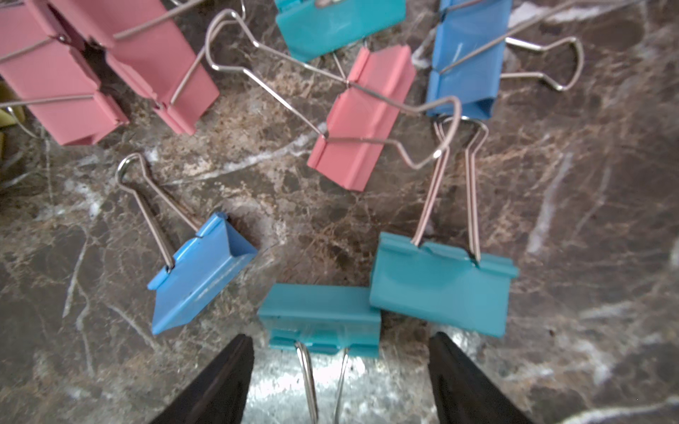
### If the camera pans right, will the blue binder clip at <213, 257> drift toward the middle of the frame?
no

### In a pixel editor, which arrow, left or right, would you hold to drag a marker placed on the pink binder clip at <149, 53> over to the teal binder clip at <432, 281>?
right

### With pixel rows counted downward from the top edge, which has the larger row number, the pink binder clip at <149, 53> or the teal binder clip at <432, 281>?
the teal binder clip

### Splitting the picture with one vertical line so the teal binder clip at <432, 281> and the blue binder clip at <213, 257> land on different sides, which side gets the blue binder clip at <213, 257>: left or right?
left

### Which gripper side, right or left, should face the pink binder clip at <149, 53> for a sideways push, as the camera sees it?
left

